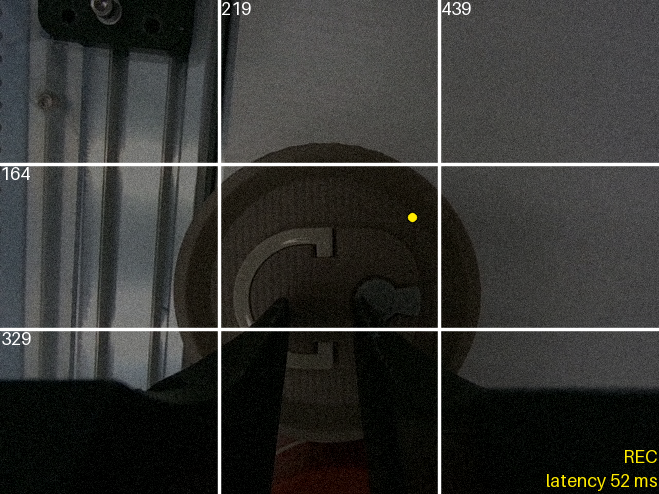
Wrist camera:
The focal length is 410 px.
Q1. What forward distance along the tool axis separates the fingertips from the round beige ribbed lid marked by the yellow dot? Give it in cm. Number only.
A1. 3.1

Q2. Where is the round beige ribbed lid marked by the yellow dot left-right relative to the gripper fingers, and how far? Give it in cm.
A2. 3.6 to the right

